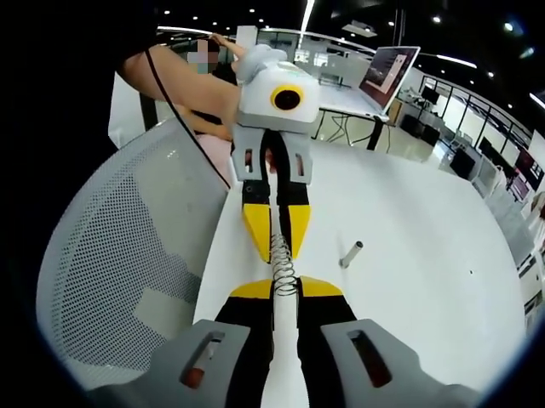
- Which one is deeper in the image, the surface at (393,93) or the surface at (404,272)? Answer in a sentence.
- That's the surface at (393,93).
- What's the camera depth reading for the surface at (169,82)? No need to be exact. Tell me briefly.
- About 8 in from the camera.
- How far off is the surface at (404,272) from the surface at (169,82)? No need to be exact. Answer in a sentence.
- It's about 20 in.
